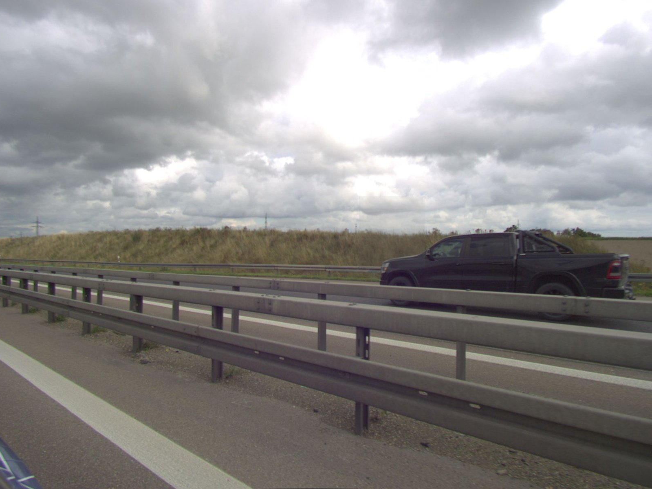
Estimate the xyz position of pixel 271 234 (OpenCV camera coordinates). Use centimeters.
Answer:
(-646, -114, 4771)

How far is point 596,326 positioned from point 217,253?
158 ft

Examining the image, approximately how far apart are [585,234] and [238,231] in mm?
45358

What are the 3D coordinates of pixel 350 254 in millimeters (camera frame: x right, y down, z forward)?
(2271, 910, 38121)

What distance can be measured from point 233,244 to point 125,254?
842 inches

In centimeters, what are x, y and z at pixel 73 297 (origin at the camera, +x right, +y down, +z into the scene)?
(-881, 180, 1395)

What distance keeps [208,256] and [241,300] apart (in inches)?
1449

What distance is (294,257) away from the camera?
40807 mm

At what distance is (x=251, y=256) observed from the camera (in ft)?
146

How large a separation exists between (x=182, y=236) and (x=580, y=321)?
2316 inches

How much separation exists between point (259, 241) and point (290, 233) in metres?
3.84

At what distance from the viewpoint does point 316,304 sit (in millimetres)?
11758

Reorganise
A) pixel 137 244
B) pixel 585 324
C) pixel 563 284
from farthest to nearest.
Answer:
pixel 137 244 → pixel 563 284 → pixel 585 324

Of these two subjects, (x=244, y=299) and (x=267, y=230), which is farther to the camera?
(x=267, y=230)

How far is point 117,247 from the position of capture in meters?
64.4

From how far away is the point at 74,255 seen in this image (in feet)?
230

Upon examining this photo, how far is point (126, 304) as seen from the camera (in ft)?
39.0

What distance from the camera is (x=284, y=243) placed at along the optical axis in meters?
45.0

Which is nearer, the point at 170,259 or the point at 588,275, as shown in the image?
the point at 588,275

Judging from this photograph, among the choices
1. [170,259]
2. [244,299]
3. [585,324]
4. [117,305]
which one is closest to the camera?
[585,324]

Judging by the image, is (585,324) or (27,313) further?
(27,313)

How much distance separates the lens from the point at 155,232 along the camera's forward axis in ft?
209

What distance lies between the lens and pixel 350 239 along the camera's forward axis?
4069 centimetres
